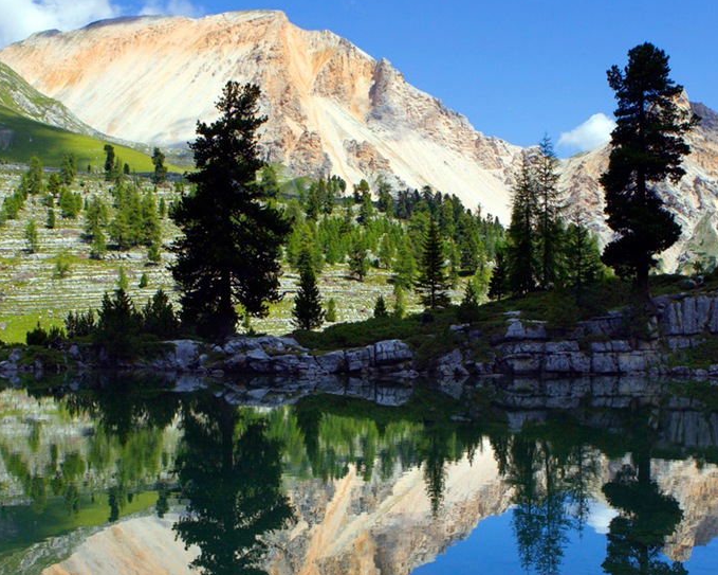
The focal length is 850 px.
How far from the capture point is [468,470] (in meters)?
21.2

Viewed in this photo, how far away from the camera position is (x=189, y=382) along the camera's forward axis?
5361 cm

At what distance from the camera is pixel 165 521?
15.6m

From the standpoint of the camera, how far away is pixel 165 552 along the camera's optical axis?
1359cm

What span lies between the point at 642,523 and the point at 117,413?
24108 mm

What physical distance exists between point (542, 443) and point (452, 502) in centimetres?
892

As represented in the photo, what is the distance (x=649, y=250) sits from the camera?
57924 mm

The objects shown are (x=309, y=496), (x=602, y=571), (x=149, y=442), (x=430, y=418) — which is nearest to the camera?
(x=602, y=571)

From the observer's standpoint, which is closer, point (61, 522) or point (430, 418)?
point (61, 522)

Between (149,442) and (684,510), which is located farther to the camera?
(149,442)

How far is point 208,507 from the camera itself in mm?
16962

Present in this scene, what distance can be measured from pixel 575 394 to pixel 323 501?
30.1 meters

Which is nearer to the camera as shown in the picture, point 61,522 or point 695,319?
point 61,522

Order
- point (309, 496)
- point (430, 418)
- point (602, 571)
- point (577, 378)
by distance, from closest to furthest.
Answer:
point (602, 571), point (309, 496), point (430, 418), point (577, 378)

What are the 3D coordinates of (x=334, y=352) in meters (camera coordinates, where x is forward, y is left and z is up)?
(59.44, 1.69, -4.59)

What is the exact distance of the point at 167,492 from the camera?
18304 millimetres

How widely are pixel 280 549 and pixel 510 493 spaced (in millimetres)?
6451

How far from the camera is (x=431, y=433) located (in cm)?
2801

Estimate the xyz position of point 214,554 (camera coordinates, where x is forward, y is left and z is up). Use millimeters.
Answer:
(13542, 2344, -4325)

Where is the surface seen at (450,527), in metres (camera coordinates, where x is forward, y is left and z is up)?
(15.65, -1.73, -4.51)

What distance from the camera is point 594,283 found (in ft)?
218

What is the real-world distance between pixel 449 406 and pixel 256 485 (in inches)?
781

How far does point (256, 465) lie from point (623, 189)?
44.1 metres
